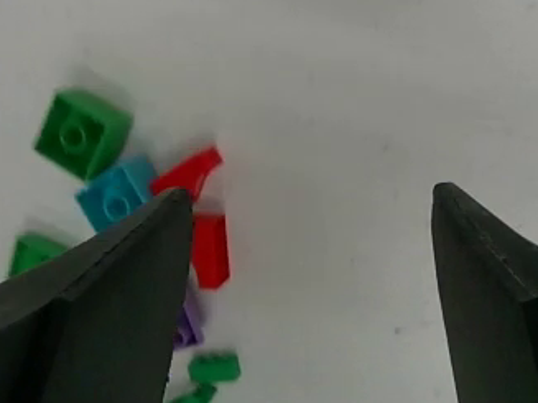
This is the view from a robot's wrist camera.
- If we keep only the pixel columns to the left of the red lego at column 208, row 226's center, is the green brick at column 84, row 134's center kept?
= yes
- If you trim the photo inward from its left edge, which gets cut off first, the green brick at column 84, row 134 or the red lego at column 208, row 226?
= the green brick
